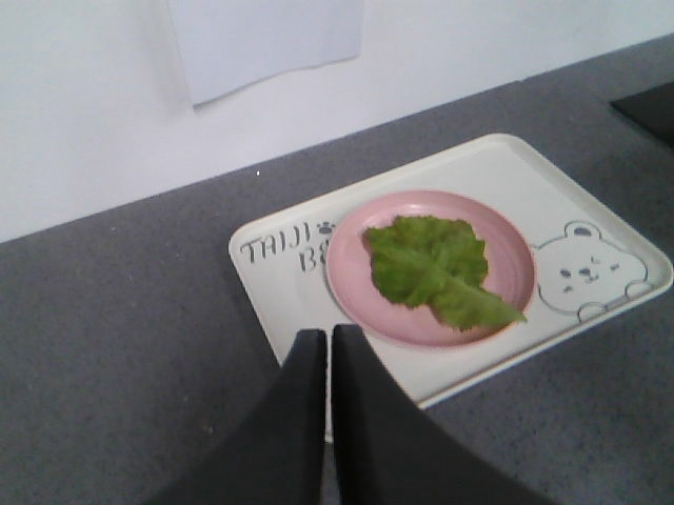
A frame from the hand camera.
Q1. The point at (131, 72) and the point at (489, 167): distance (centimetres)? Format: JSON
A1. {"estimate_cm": 40.9}

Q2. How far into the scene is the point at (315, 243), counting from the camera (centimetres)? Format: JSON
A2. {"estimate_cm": 55.5}

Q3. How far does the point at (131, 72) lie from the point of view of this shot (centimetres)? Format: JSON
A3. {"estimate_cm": 52.1}

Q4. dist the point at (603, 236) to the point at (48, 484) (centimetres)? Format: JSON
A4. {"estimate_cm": 55.3}

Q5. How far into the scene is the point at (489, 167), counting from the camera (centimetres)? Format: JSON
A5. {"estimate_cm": 61.9}

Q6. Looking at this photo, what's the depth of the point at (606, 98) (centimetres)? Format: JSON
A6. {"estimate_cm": 70.3}

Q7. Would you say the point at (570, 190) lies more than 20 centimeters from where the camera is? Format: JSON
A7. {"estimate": true}

